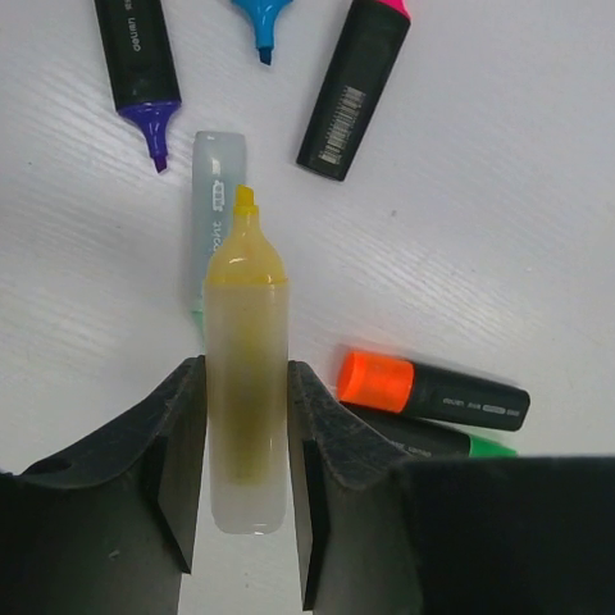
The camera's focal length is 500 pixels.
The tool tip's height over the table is 0.093 m.
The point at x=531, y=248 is 0.000 m above the table.
